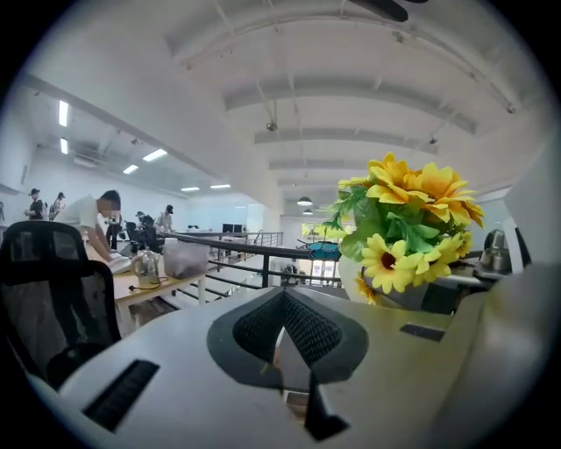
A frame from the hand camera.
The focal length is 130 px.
Q: For this image, determine the depth of the spot at (243, 136).
1: 2.01 m
2: 3.04 m
3: 1.33 m
4: 4.60 m
A: 2
Q: quick check: the spot at (248, 116) or the spot at (340, 136) closer to cam?
1: the spot at (340, 136)
2: the spot at (248, 116)
A: 2
Q: Is the spot at (309, 124) or the spot at (351, 167) the nearer one?
1: the spot at (309, 124)
2: the spot at (351, 167)
A: 1
Q: Identify the one closer to the camera: the spot at (332, 138) or the spot at (165, 251).
1: the spot at (165, 251)
2: the spot at (332, 138)
A: 1
